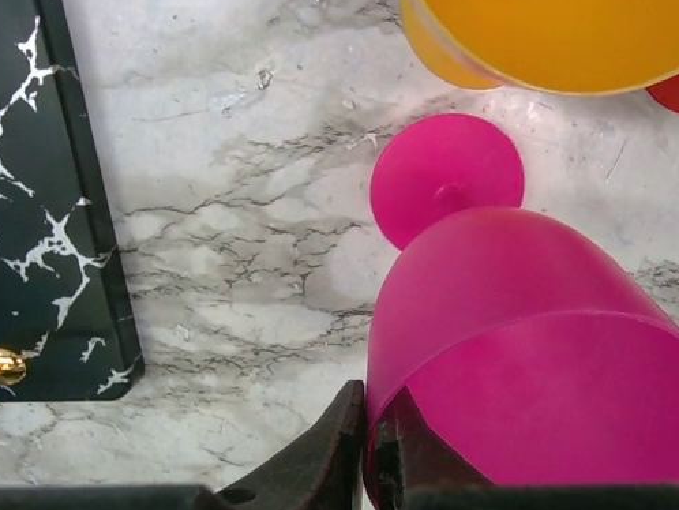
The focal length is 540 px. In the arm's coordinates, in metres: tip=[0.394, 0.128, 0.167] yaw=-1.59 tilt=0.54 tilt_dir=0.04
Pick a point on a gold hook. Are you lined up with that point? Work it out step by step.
Gold hook: pixel (0, 367)
Spot straight below the gripper: (389, 263)
Error right in the picture ≈ -0.212 m
Error up in the picture ≈ -0.054 m
Picture right, in the arm's axes = (cos(yaw), sin(yaw)) = (cos(-1.59), sin(-1.59)) = (-0.019, -1.000)
Picture up, in the arm's axes = (-sin(yaw), cos(yaw)) = (1.000, -0.019)
Move = error right × picture right + error up × picture up = -0.212 × (-0.019, -1.000) + (-0.054) × (1.000, -0.019) = (-0.050, 0.213) m
Target = tip + move = (0.394, 0.128) + (-0.050, 0.213) = (0.344, 0.341) m
Length of the move = √((-0.050)² + 0.213²) = 0.219 m
Lined up (within 0.02 m)? 0.219 ≥ 0.02, so no
